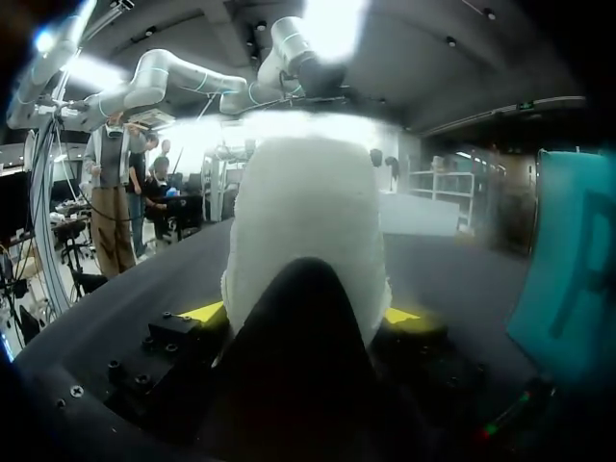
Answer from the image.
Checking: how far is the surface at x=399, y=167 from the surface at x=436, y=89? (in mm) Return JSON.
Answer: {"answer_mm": 2222}
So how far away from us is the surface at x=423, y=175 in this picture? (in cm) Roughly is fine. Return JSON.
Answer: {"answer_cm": 396}
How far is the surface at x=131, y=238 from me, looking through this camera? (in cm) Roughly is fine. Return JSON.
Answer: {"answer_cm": 147}
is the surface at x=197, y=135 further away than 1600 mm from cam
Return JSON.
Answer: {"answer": true}
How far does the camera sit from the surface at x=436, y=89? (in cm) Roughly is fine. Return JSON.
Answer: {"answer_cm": 247}
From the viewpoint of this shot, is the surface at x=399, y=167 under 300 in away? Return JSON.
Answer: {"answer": true}
